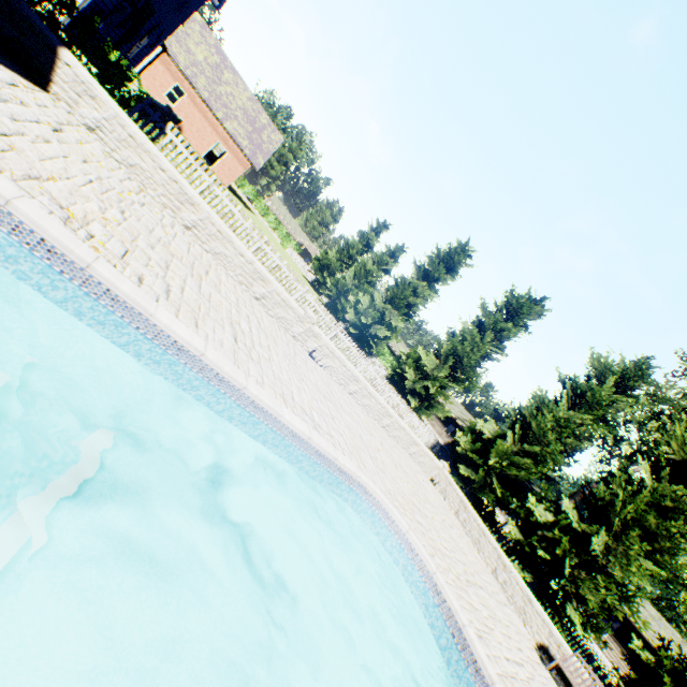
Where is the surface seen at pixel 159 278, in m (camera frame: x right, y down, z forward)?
(-2.83, -1.00, 5.28)

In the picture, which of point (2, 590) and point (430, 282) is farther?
point (430, 282)

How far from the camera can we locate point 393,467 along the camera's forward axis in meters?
10.8

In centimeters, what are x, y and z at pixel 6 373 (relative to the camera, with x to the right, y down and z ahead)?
(-414, 36, 422)

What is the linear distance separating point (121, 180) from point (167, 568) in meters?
7.11

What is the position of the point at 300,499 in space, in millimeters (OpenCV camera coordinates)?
(-888, 3192, 7020)

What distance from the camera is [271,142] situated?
116 ft

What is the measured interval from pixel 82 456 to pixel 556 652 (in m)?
14.4

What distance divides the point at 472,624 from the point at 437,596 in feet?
3.02

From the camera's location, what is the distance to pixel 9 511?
3.75 meters

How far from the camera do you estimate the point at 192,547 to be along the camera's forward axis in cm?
573

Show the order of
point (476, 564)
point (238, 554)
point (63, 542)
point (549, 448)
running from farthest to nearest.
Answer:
point (549, 448), point (476, 564), point (238, 554), point (63, 542)

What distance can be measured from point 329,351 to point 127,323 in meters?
7.47

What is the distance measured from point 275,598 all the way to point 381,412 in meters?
7.89

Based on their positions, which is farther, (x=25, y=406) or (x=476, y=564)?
(x=476, y=564)

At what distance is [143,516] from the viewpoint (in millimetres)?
5348

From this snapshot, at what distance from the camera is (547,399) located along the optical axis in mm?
17391

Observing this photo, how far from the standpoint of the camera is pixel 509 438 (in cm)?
1741

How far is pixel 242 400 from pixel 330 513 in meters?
3.70

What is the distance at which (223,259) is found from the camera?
9070 mm

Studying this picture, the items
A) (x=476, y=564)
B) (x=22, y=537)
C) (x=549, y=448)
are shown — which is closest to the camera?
(x=22, y=537)

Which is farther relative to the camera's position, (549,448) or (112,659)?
(549,448)

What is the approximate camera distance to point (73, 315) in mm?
4133
